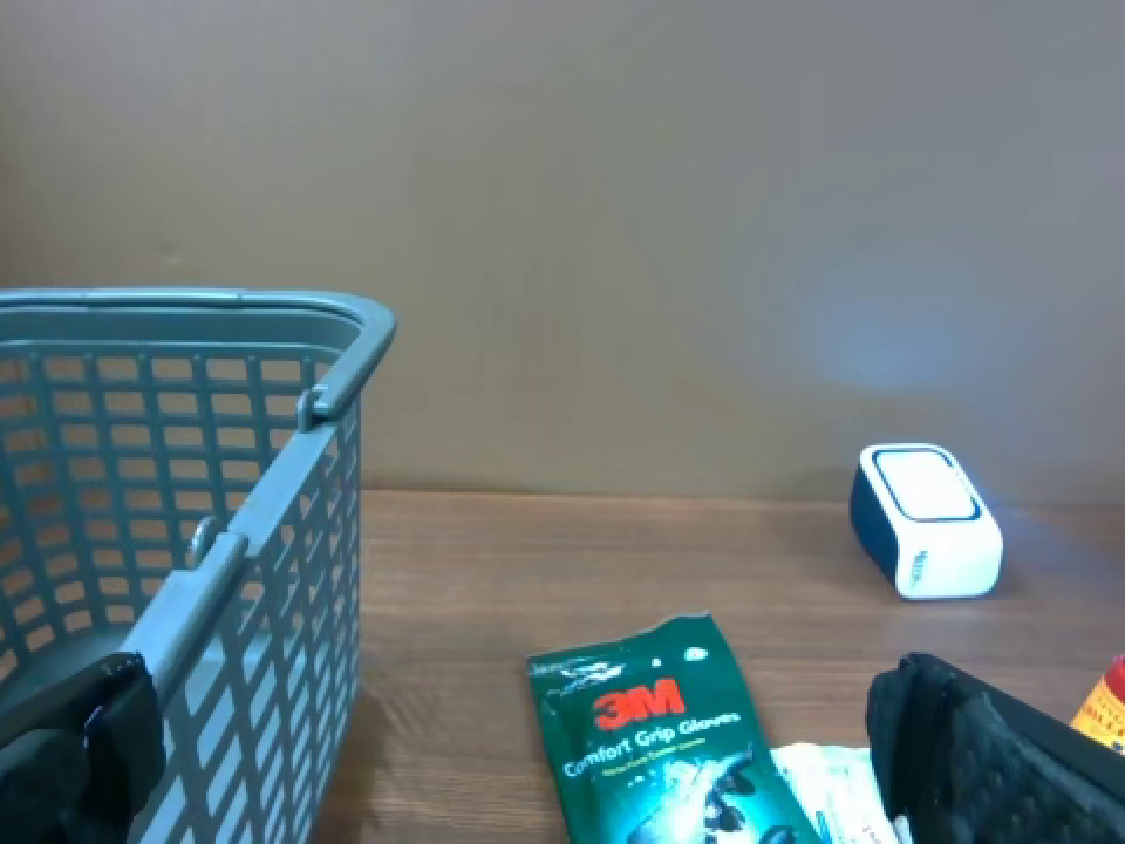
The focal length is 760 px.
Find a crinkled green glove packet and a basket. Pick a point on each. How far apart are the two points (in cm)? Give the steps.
Crinkled green glove packet: pixel (657, 751), depth ~ 45.1 cm
Basket: pixel (38, 434), depth ~ 50.5 cm
Gap in the image plane ~ 44.5 cm
Depth gap = 50.5 - 45.1 = 5.4 cm
Distance = sqrt(gap in the image plane**2 + depth gap**2) = sqrt(44.5**2 + 5.4**2) = 44.8 cm
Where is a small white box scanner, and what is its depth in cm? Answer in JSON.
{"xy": [924, 519], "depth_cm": 62.6}
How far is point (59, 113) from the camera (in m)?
0.665
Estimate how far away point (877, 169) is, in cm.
63.7
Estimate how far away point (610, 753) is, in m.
0.462
